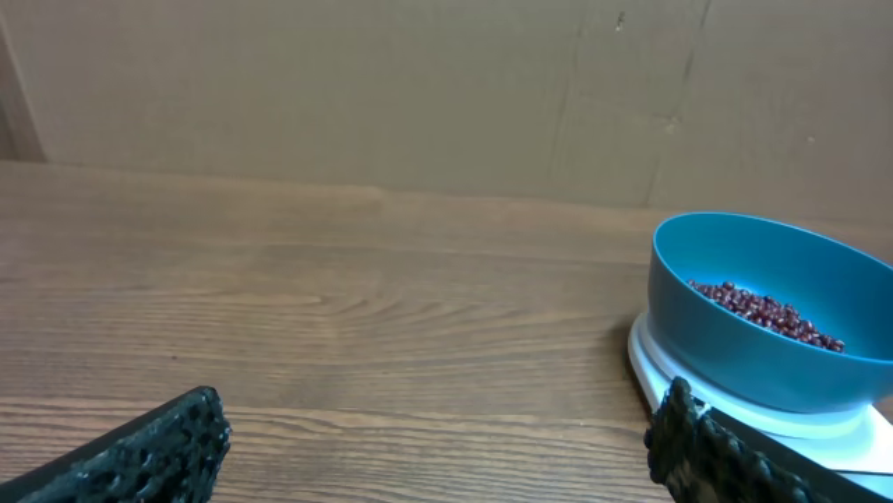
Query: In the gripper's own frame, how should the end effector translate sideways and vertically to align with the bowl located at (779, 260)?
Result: 0.267 meters right; 0.093 meters down.
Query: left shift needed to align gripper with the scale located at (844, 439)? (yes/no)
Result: No.
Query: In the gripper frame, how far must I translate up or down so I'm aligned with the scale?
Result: 0.153 meters down.
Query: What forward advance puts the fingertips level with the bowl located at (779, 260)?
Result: Around 0.252 meters.
